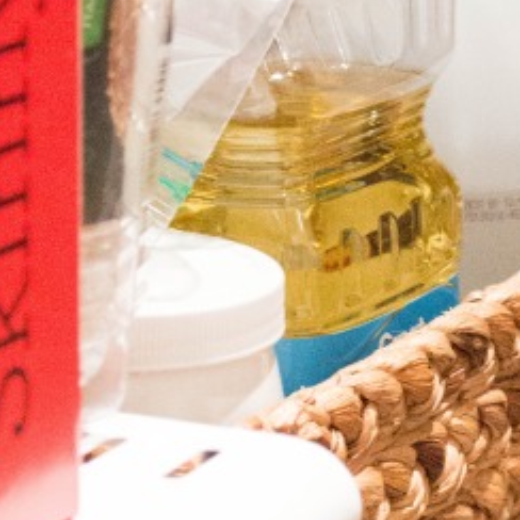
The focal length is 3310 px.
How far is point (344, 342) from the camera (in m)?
1.107
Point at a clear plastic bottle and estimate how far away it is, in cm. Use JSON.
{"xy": [329, 69], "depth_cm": 114.4}
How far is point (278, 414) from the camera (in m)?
1.019
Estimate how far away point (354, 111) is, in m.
1.130
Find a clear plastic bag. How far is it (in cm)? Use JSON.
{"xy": [209, 54], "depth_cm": 96.1}
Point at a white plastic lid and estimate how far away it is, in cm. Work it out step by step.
Pixel: (203, 303)
Edges: (131, 325), (284, 282)
Span in the image = sqrt((284 - 131)^2 + (325 - 282)^2) = 159 px
Real span: about 4.8 cm
Depth = focal length * real span / span in the image = 3310 * 4.8 / 159 = 99.9 cm
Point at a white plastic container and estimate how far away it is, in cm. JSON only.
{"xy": [504, 50], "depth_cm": 121.2}
